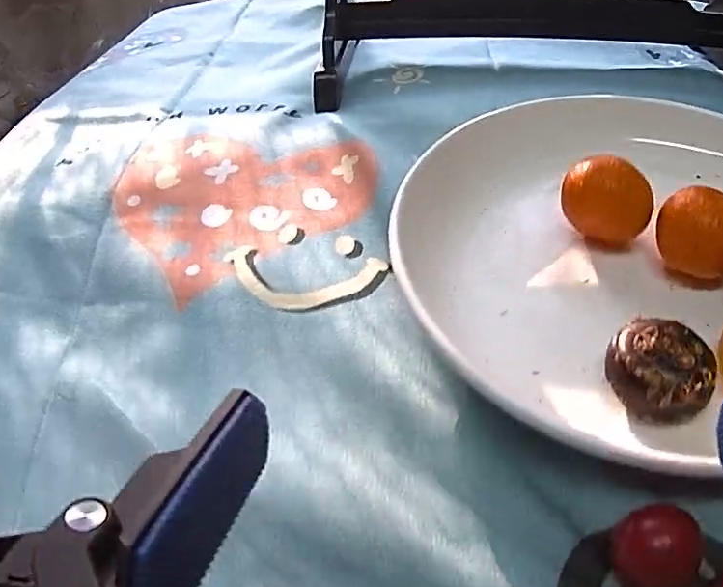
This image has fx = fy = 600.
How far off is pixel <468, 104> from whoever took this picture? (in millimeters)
385
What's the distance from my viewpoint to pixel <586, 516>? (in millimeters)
181
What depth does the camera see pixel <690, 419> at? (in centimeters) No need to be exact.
19
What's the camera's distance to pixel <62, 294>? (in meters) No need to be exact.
0.28
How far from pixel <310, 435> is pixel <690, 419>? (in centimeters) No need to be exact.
14
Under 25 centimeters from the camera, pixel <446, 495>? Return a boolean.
True
